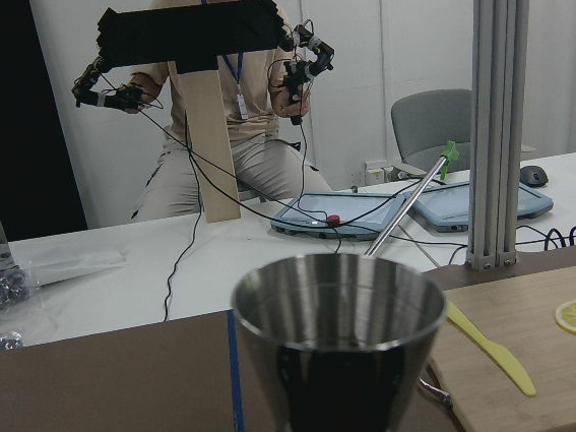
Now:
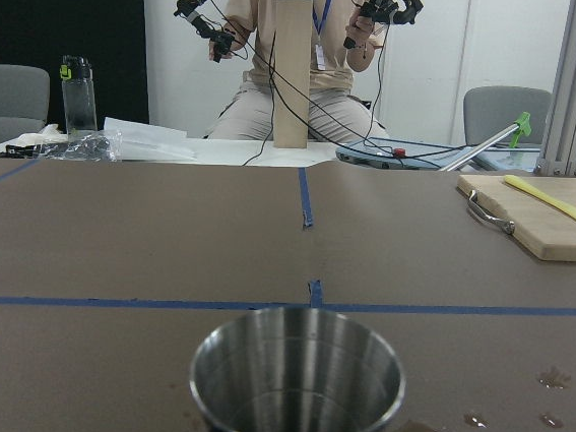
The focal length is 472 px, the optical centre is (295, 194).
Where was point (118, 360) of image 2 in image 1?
out of view
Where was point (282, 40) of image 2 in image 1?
[194, 118]
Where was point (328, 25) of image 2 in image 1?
[244, 74]
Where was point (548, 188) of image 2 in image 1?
[480, 309]
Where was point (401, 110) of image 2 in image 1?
[333, 123]
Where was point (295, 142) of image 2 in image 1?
[228, 215]
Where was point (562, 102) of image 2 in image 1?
[480, 199]
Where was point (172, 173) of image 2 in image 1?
[88, 358]
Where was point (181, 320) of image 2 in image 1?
out of view
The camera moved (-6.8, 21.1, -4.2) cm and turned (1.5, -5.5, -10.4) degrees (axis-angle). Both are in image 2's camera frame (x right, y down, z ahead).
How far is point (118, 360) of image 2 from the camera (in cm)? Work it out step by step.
Same point in image 1: out of view, so can't triangulate
Depth ~ 28.3 cm
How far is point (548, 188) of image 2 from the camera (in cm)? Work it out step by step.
Same point in image 1: (480, 309)
Lens distortion: small
Without the rotation = (480, 309) rotated by (-1.5, 5.5, 10.4) degrees = (509, 365)
Parallax in y = 365 - 188 = 177 px
Pixels from centre = 365 - 194 = 171 px
Depth = (focal length * move down - pixels from centre * move ahead) / parallax = (472 * 21.1 - 171 * (-4.2)) / 177 = (9959.2 - (-718.2)) / 177 = 10677.4 / 177 = 60.3 cm
